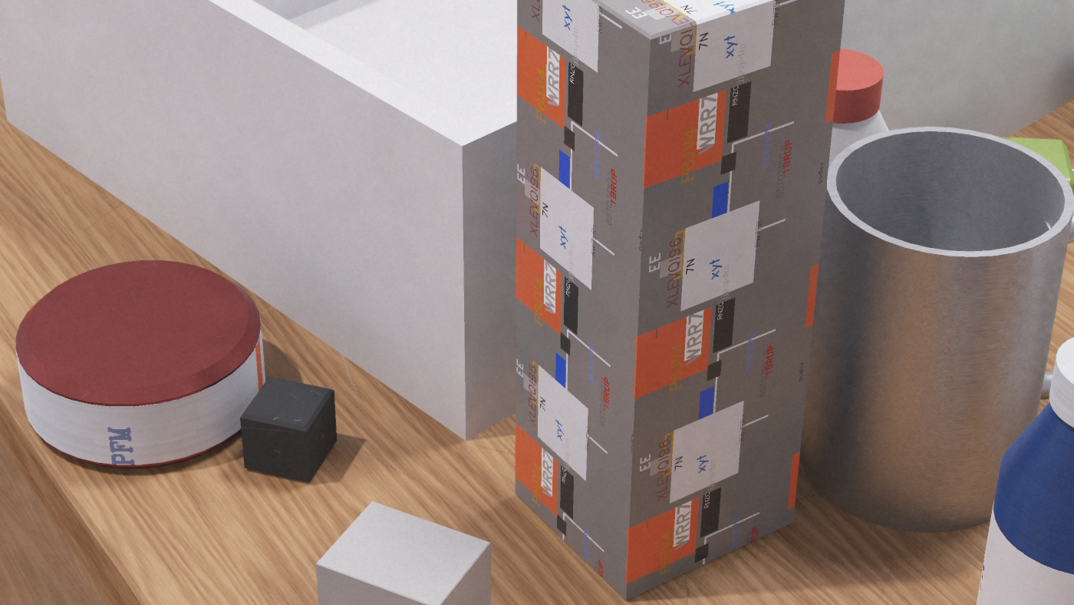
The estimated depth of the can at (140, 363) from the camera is 74 cm.
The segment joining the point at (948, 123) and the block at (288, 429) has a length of 33 cm.
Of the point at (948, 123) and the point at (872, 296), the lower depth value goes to the point at (872, 296).
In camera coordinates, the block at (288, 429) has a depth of 73 cm.
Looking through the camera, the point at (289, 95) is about 76 cm away.
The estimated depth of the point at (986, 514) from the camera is 73 cm.
